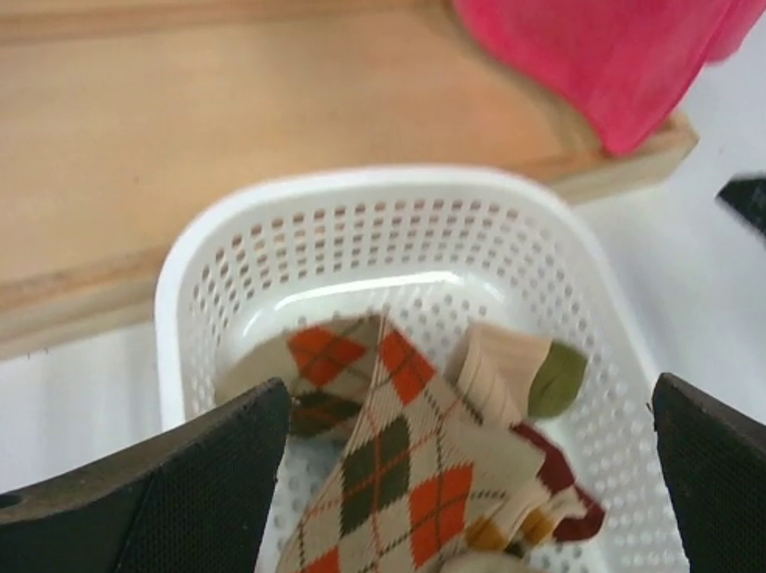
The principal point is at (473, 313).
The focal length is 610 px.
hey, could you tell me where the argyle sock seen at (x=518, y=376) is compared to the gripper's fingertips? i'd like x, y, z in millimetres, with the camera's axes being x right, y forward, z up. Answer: (28, 210, -19)
